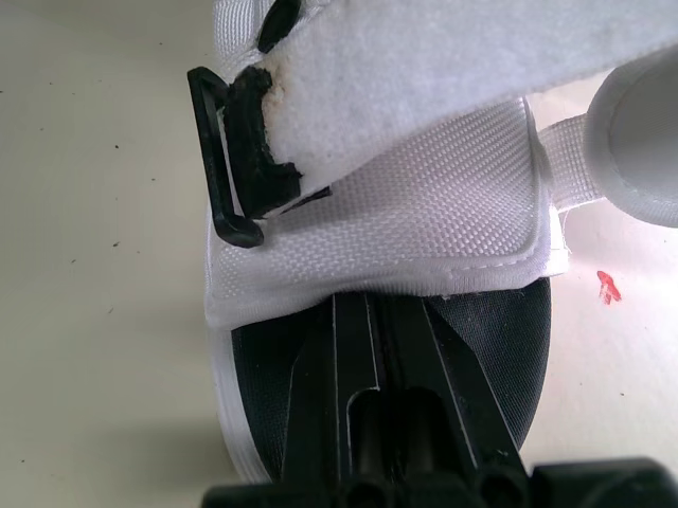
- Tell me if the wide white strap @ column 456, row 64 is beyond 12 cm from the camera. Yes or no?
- no
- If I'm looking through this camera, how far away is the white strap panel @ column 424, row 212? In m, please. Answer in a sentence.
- Looking through the camera, the white strap panel @ column 424, row 212 is about 0.082 m away.
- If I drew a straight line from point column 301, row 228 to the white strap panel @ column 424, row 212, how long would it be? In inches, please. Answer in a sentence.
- Going straight from point column 301, row 228 to the white strap panel @ column 424, row 212 covers 1.0 in.
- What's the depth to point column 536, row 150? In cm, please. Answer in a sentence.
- Point column 536, row 150 has a depth from the camera of 10.4 cm.
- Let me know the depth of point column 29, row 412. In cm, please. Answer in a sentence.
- The camera is separated from point column 29, row 412 by 9.2 cm.
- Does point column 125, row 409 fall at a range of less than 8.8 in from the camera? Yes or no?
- yes
